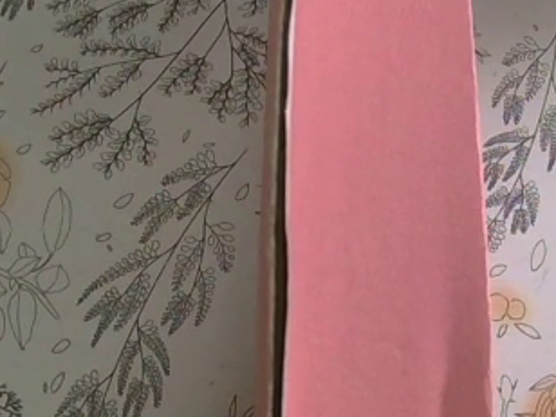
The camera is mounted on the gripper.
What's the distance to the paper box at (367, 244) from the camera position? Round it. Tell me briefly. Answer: 8 cm.
